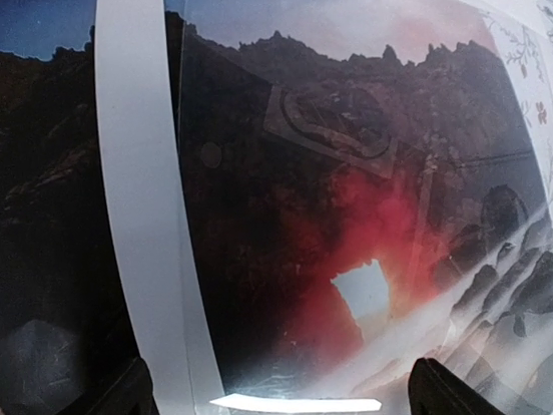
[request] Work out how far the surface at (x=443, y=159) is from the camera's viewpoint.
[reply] about 142 millimeters
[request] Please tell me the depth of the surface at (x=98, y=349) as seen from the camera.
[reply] about 97 millimeters
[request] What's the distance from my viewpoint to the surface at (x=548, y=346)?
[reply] about 181 millimeters
